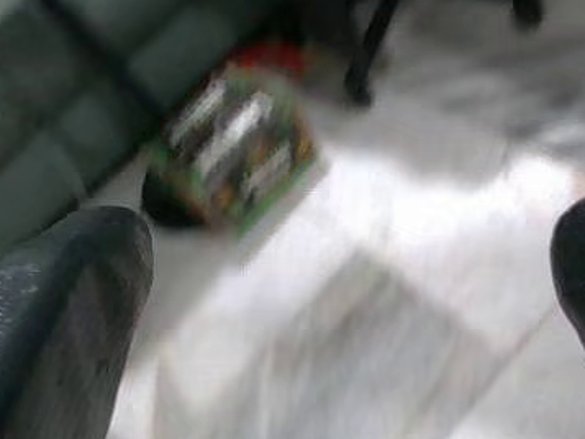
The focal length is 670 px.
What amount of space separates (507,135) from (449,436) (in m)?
0.477

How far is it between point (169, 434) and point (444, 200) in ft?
1.811

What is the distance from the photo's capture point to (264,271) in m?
1.135

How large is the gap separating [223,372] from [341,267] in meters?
0.245

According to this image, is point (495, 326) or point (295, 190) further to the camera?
point (295, 190)

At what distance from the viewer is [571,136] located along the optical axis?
3.192 ft

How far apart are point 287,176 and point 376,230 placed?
23.9 centimetres

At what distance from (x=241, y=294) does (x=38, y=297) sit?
3.510 ft

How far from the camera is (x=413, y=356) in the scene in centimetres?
90.5

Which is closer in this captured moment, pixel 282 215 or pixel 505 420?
pixel 505 420

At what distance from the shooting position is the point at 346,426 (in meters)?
0.896

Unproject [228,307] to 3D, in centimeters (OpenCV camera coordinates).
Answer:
(-10.6, 14.6, 113.0)

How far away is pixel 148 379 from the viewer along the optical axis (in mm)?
1128

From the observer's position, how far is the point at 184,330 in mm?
1157

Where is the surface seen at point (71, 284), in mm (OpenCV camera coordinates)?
(-24, 7, 74)

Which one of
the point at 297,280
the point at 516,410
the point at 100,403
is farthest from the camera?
the point at 297,280

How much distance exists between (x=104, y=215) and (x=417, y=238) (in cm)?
94.5

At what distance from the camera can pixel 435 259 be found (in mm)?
973

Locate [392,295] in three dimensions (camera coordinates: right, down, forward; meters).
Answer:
(0.146, 0.110, 0.974)

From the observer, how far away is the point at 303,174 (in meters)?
1.233

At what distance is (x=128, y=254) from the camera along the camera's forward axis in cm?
9.1

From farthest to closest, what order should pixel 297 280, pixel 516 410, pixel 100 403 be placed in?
1. pixel 297 280
2. pixel 516 410
3. pixel 100 403
